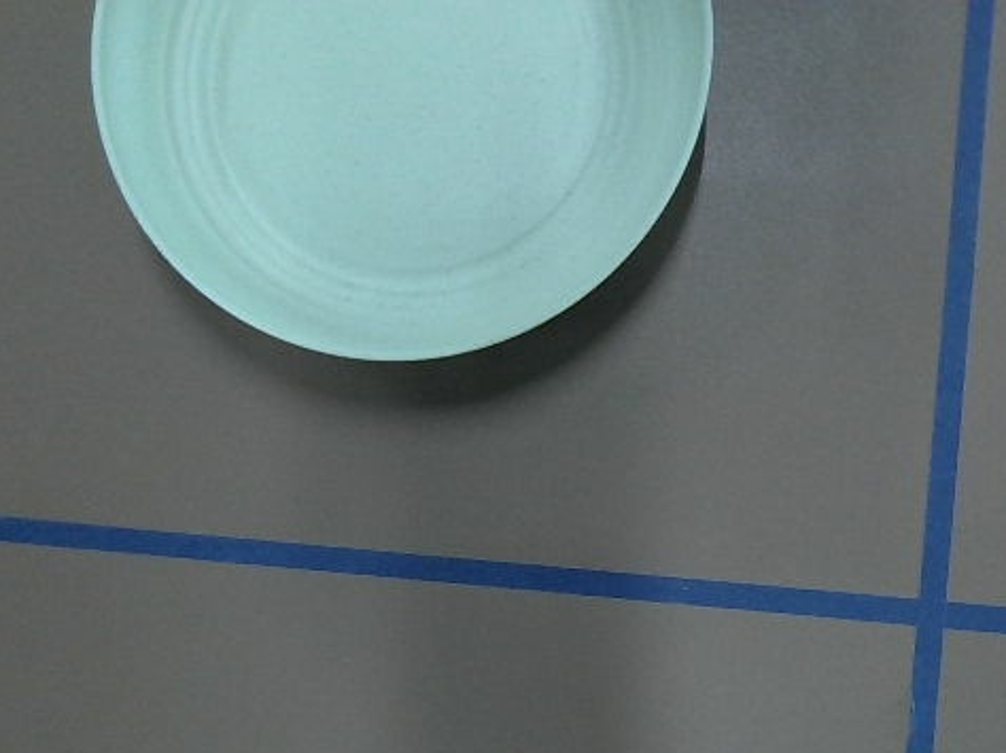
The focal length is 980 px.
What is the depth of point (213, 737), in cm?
38.5
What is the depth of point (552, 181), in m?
0.374
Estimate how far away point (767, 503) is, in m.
0.372
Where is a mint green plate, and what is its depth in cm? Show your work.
Position in the image: (383, 179)
Opposite edges: (117, 180), (678, 180)
Size in pixels = 678 - 117 = 561 px
Real size ~ 20.5 cm
Depth = focal length * real size / size in pixels = 980 * 20.5 / 561 = 35.8 cm
